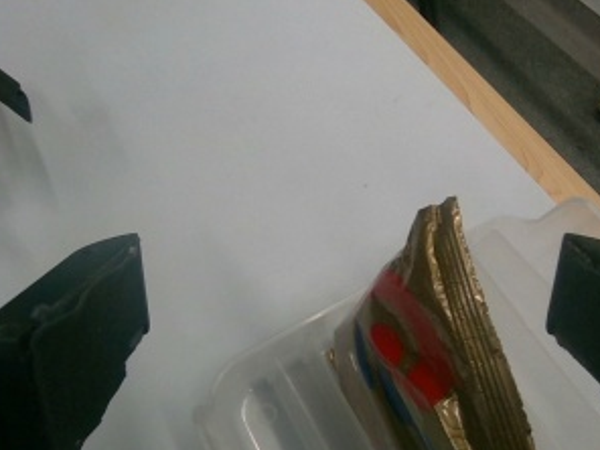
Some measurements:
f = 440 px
distance from camera to the point at column 432, row 228?

approx. 11.6 cm

closer one? the point at column 223, row 116 / the point at column 572, row 43

the point at column 223, row 116

Between the point at column 280, row 49 and the point at column 432, row 228, how far is it?

approx. 34.0 cm

Which is at a greater distance from the camera, the point at column 112, row 187 or the point at column 296, row 80?

the point at column 296, row 80

how far is it the point at column 110, row 61 to the point at column 572, row 43

approx. 144.5 cm

How far back from the lens is the point at column 280, row 49?

approx. 40.9 cm

How long would a straight line from the point at column 296, row 80 to the point at column 223, row 116 be?

approx. 7.6 cm

What's the depth of the point at column 110, row 61 in this frame?

approx. 39.0 cm

